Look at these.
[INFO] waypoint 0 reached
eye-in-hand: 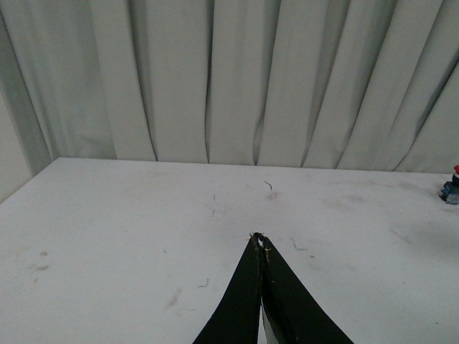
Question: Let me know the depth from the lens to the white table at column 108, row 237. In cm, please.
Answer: 46.7 centimetres.

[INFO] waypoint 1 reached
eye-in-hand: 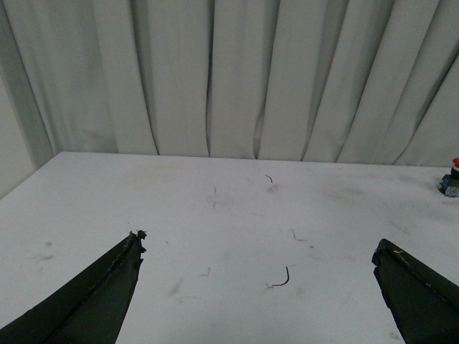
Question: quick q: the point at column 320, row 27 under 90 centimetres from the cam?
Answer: Yes.

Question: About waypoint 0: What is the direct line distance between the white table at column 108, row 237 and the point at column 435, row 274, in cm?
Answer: 51.2 centimetres.

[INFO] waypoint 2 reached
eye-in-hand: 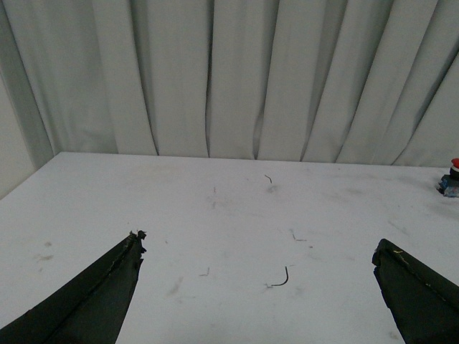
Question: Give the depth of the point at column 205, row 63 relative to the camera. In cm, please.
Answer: 55.8 centimetres.

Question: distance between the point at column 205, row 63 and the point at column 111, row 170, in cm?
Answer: 31.0 centimetres.

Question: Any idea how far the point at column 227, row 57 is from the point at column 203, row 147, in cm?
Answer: 21.8 centimetres.

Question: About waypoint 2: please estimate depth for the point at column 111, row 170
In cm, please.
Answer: 63.8 centimetres.

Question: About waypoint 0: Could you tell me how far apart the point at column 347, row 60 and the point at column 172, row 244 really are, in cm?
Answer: 45.6 centimetres.

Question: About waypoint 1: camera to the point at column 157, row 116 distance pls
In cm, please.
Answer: 63.2 centimetres.

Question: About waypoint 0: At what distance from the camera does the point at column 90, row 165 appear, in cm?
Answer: 66.9 centimetres.

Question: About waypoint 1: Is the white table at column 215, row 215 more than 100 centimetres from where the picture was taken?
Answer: No.

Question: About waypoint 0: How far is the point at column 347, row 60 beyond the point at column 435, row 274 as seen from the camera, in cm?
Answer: 10.2 centimetres.

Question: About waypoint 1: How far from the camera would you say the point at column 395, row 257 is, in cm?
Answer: 8.9 centimetres.

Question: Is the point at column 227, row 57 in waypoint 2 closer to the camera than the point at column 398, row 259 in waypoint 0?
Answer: No.

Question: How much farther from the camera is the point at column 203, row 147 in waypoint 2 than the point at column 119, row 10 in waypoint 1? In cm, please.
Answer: 18.3 centimetres.

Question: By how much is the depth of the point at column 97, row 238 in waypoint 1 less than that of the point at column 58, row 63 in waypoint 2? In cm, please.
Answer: 11.0 centimetres.

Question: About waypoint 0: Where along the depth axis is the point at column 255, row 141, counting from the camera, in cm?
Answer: 65.3 centimetres.

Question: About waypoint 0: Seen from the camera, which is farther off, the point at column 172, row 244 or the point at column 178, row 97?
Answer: The point at column 178, row 97.

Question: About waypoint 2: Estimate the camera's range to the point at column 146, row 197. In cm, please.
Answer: 55.6 centimetres.

